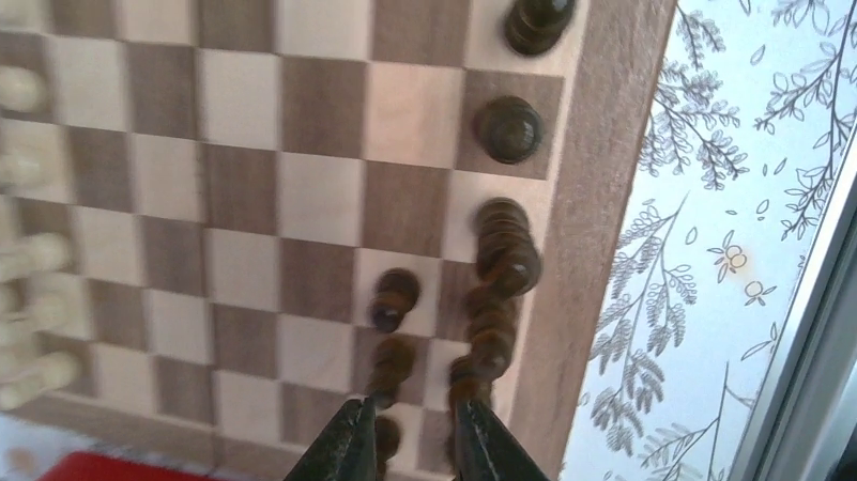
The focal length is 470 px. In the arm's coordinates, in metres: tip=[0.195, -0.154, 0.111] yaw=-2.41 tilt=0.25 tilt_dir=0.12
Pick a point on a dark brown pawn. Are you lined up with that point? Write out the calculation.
Dark brown pawn: at (395, 299)
Going straight down, the gripper lands at: (456, 294)
Error right in the picture: about -0.017 m
Error up in the picture: about 0.005 m
Picture right, in the arm's axes = (cos(yaw), sin(yaw)) = (cos(-2.41), sin(-2.41)) = (-0.744, -0.668)
Picture up, in the arm's axes = (-sin(yaw), cos(yaw)) = (0.668, -0.744)
Move = error right * picture right + error up * picture up = -0.017 * (-0.744, -0.668) + 0.005 * (0.668, -0.744) = (0.016, 0.008) m
Target = tip + move = (0.195, -0.154) + (0.016, 0.008) = (0.211, -0.146) m
Length of the move = sqrt(0.016^2 + 0.008^2) = 0.018 m
Lined up (within 0.02 m)? 0.018 < 0.02, so yes
